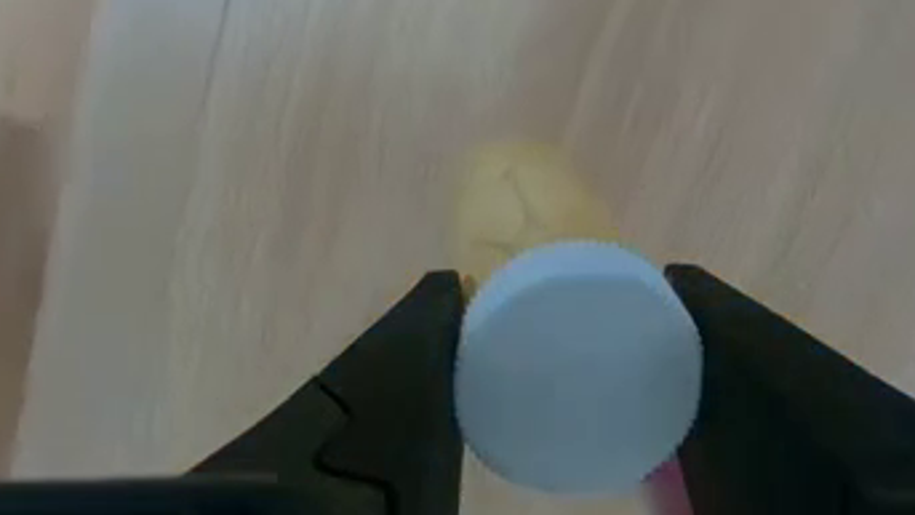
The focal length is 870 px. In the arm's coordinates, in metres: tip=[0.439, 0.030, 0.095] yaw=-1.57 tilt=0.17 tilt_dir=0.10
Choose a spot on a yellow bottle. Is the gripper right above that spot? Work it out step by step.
Yellow bottle: at (580, 372)
Where the gripper would land: (558, 310)
Gap right in the picture ≈ 0.000 m
Gap up in the picture ≈ 0.002 m
Picture right, in the arm's axes = (cos(yaw), sin(yaw)) = (cos(-1.57), sin(-1.57)) = (0.001, -1.000)
Picture up, in the arm's axes = (-sin(yaw), cos(yaw)) = (1.000, 0.001)
Move = gap right * picture right + gap up * picture up = 0.000 * (0.001, -1.000) + 0.002 * (1.000, 0.001) = (0.002, 0.000) m
Goal = tip + move = (0.439, 0.030) + (0.002, 0.000) = (0.441, 0.030) m
Distance to move = sqrt(0.002^2 + 0.000^2) = 0.002 m
Lined up (within 0.02 m)? 0.002 < 0.02, so yes
